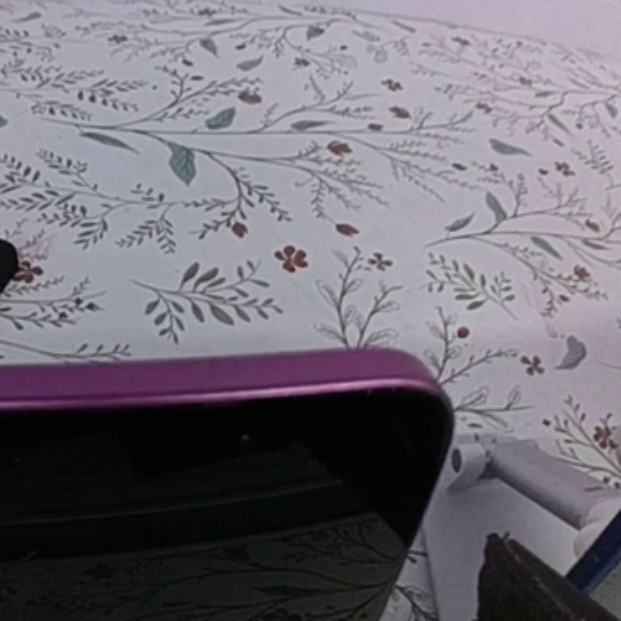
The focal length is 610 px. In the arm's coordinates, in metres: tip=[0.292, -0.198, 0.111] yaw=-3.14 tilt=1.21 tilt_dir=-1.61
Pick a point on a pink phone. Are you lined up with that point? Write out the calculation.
Pink phone: at (142, 533)
Going straight down, the gripper lands at: (224, 582)
Error right in the picture ≈ -0.014 m
Error up in the picture ≈ -0.002 m
Picture right, in the arm's axes = (cos(yaw), sin(yaw)) = (cos(-3.14), sin(-3.14)) = (-1.000, -0.002)
Picture up, in the arm's axes = (-sin(yaw), cos(yaw)) = (0.002, -1.000)
Move = error right × picture right + error up × picture up = -0.014 × (-1.000, -0.002) + (-0.002) × (0.002, -1.000) = (0.014, 0.002) m
Target = tip + move = (0.292, -0.198) + (0.014, 0.002) = (0.306, -0.196) m
Distance to move = √(0.014² + 0.002²) = 0.014 m
Lined up (within 0.02 m)? 0.014 < 0.02, so yes
